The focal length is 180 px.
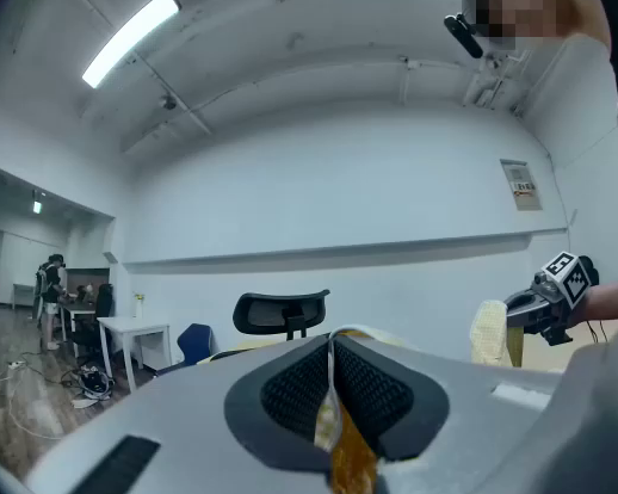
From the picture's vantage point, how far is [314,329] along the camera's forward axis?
4.589 feet

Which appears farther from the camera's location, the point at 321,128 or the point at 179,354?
the point at 179,354

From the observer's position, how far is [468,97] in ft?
3.754

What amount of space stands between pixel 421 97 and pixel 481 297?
2.070 metres

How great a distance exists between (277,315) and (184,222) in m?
1.816

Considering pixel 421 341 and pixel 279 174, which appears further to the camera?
pixel 279 174

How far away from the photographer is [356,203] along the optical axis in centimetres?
134.4

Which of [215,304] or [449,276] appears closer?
[449,276]

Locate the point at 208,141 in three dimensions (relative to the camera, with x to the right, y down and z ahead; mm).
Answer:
(-1277, -1285, 1931)

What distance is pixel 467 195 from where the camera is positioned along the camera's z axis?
3.689 feet

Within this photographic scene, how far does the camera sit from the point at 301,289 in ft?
4.827

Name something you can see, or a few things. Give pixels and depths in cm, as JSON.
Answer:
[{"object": "chair", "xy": [282, 316], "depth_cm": 58.2}]

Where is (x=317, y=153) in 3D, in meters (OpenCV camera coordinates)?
(0.066, -0.841, 1.506)

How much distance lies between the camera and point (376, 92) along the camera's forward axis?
1403 mm

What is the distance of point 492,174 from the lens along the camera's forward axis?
3.513 feet

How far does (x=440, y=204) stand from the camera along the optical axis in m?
1.175

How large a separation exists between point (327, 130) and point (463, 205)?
138.9cm

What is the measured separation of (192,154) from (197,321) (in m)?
1.970
